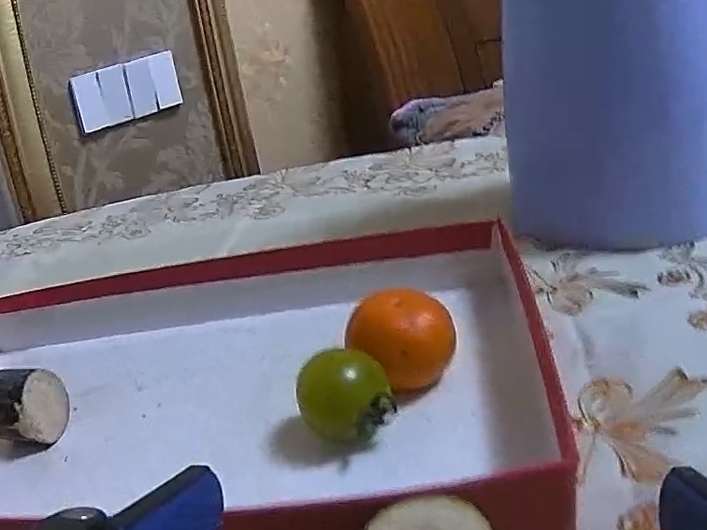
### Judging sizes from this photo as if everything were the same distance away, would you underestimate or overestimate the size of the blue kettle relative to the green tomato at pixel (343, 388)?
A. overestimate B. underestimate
B

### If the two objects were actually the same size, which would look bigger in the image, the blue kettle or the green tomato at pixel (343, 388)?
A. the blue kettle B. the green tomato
B

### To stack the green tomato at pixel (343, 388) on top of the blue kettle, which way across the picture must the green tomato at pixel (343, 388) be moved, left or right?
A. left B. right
B

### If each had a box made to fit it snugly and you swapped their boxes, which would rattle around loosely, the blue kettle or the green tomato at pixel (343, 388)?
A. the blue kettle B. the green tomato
B

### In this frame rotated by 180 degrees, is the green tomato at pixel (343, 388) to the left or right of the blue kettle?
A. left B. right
B

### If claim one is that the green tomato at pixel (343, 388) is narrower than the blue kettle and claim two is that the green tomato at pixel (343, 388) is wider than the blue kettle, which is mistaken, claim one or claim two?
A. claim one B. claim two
B

